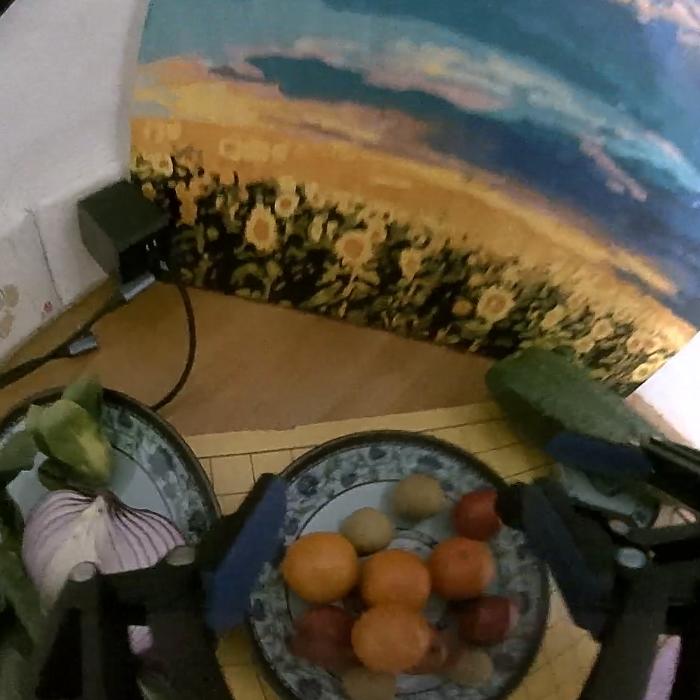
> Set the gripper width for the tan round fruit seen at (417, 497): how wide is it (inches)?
Best guess: 1.1 inches.
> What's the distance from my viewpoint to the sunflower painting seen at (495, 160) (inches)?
Estimated at 7.1 inches.
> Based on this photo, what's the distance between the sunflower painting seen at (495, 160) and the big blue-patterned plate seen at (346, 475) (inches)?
That's roughly 7.7 inches.
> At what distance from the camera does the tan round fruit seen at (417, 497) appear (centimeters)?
19.1 centimeters, roughly.
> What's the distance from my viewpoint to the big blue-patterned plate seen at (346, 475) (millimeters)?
It's 198 millimeters away.
